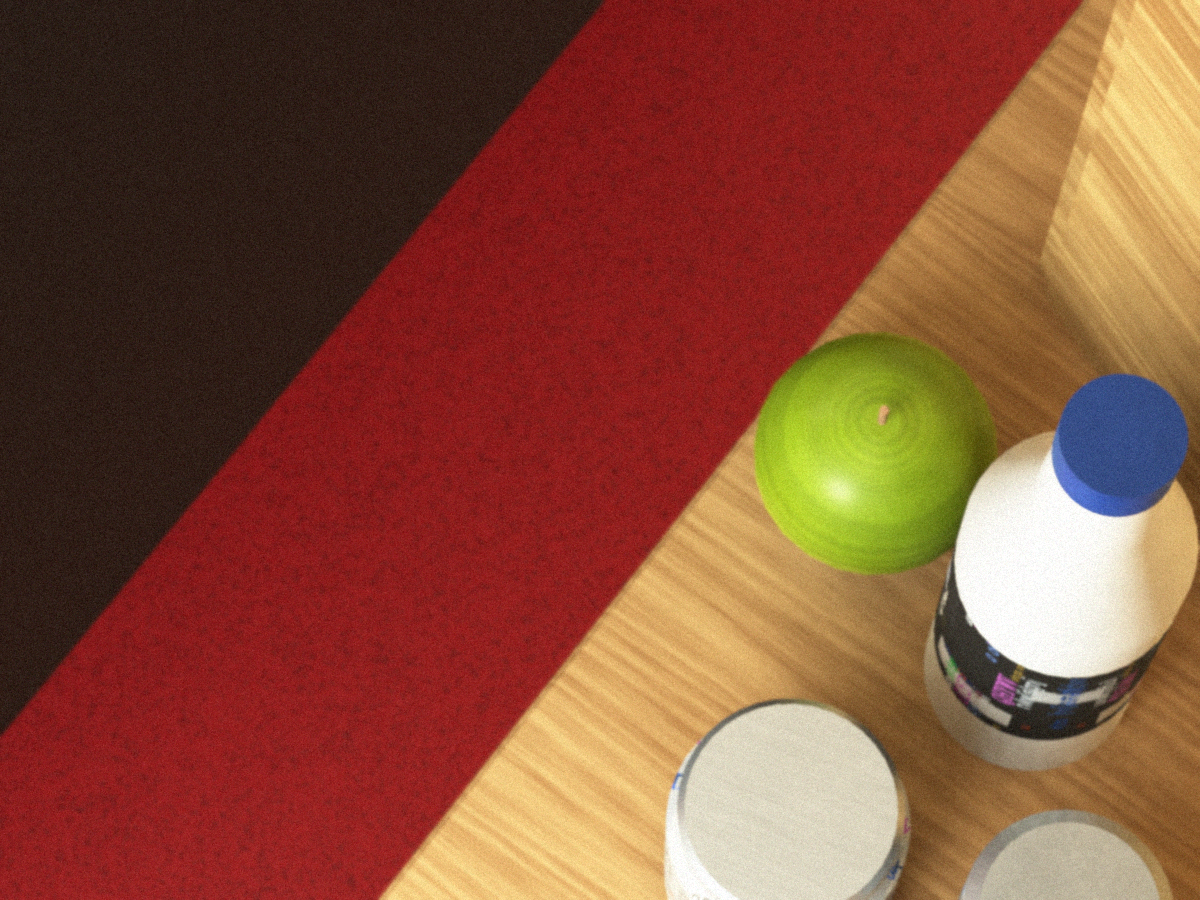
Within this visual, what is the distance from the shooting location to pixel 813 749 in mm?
1042

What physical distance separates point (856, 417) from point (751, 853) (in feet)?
0.444

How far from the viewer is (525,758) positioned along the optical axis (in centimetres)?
113.8

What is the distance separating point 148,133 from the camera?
1666 mm

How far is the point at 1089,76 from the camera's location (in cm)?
119.6

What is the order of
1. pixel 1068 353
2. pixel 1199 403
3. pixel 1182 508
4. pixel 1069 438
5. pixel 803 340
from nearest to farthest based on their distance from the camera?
pixel 1069 438
pixel 1182 508
pixel 1199 403
pixel 1068 353
pixel 803 340

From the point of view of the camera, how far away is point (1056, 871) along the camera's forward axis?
0.992 metres

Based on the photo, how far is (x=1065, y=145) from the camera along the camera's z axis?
119.0 centimetres

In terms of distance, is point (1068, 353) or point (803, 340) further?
point (803, 340)

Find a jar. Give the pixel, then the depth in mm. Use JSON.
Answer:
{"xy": [786, 809], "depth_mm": 1037}

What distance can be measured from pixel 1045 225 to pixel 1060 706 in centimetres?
18.4

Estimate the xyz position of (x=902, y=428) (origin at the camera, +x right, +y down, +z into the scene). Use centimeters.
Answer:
(8.3, -0.6, 109.9)

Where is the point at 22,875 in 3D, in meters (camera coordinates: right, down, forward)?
(-0.293, 0.216, 2.023)

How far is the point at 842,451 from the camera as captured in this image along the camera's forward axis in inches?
43.26

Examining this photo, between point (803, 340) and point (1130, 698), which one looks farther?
point (803, 340)

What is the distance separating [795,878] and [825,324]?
108.9 cm

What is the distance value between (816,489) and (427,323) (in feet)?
3.338

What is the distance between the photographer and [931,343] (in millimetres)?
1173
